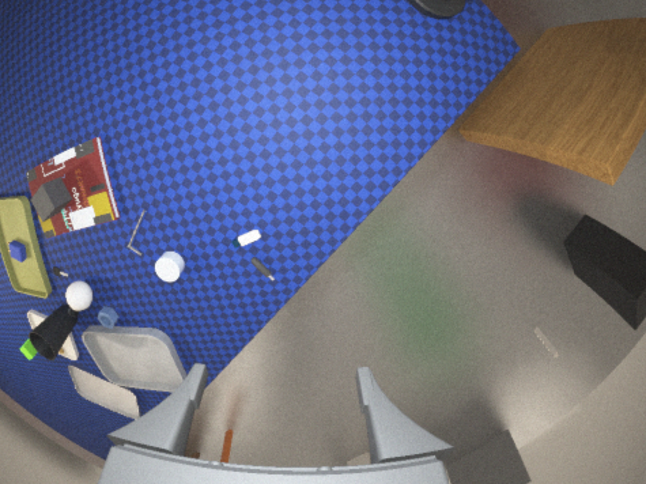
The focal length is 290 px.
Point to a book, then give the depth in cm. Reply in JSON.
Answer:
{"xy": [80, 185], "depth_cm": 33.5}

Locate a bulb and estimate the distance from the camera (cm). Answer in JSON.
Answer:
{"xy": [78, 297], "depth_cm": 37.3}

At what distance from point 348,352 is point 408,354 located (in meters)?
0.341

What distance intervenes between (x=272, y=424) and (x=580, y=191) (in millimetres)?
2374

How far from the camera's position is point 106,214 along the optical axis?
36.0cm

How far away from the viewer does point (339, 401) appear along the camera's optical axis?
1555 millimetres

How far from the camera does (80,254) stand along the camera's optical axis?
15.44 inches

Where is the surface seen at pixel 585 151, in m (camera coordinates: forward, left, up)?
(0.419, -0.570, 0.217)

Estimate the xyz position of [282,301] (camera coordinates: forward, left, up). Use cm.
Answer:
(45.9, 6.7, -9.7)

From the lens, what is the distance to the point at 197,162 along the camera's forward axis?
36.0 centimetres

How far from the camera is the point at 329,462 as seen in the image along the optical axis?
1.961 meters

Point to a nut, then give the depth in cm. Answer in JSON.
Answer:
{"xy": [110, 314], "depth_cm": 43.1}

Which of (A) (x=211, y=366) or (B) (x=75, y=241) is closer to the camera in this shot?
(B) (x=75, y=241)

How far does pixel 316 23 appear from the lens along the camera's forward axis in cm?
29.8

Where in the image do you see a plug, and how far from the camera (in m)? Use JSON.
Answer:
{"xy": [246, 238], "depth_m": 0.402}

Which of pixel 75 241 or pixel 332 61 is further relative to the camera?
pixel 75 241

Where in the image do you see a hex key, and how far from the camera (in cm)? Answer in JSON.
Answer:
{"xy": [135, 233], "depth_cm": 38.6}

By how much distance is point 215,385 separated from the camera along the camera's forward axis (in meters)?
1.436

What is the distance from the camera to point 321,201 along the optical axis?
398mm

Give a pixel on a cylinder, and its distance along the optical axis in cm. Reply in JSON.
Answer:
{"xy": [169, 267], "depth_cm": 39.2}

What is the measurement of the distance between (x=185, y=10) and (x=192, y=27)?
0.110 feet

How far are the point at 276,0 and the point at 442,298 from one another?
4.332ft

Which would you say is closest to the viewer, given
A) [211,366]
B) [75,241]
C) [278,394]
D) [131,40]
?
[131,40]
